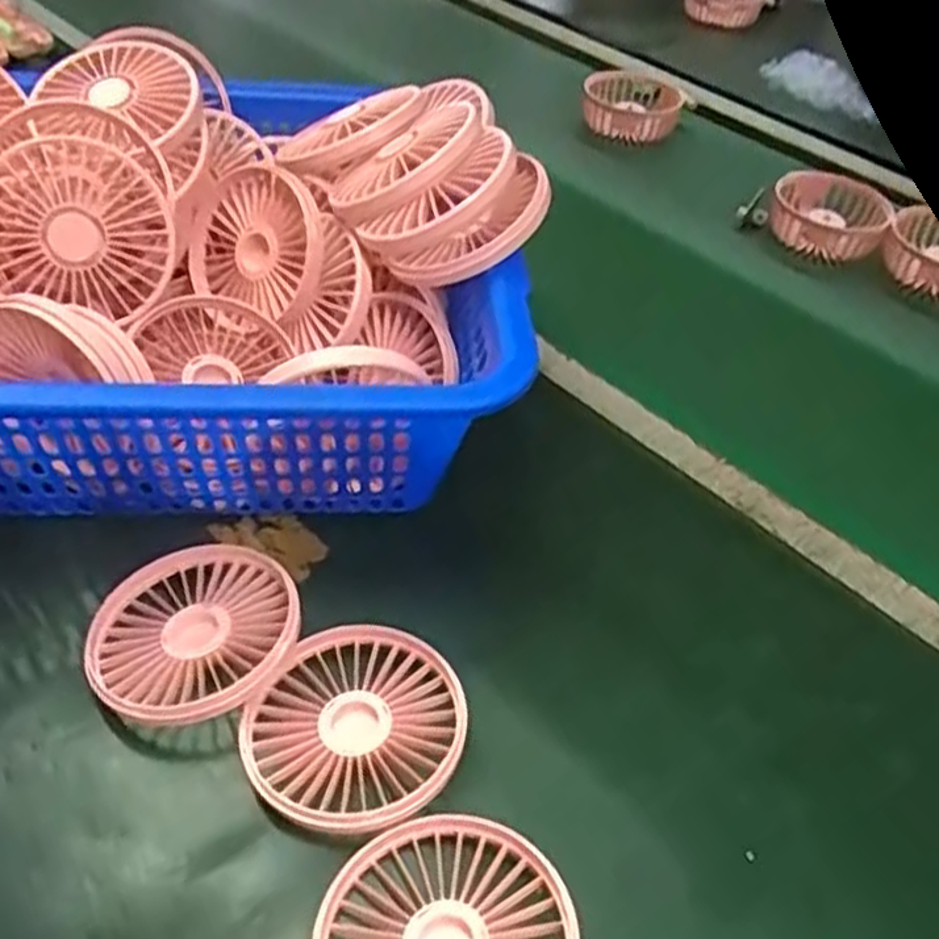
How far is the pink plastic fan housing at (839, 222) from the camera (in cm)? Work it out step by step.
Opposite edges: (768, 216), (894, 216)
Physical size ≈ 10.0 cm
Apparent size = 894 - 768 = 126 px
Focal length ≈ 900 px
Depth = focal length · physical size / apparent size = 900 · 10.0 / 126 = 71.4 cm
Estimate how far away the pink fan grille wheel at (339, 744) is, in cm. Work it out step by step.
Opposite edges: (238, 730), (468, 730)
Physical size ≈ 9.4 cm
Apparent size = 468 - 238 = 230 px
Depth = focal length · physical size / apparent size = 900 · 9.4 / 230 = 36.8 cm
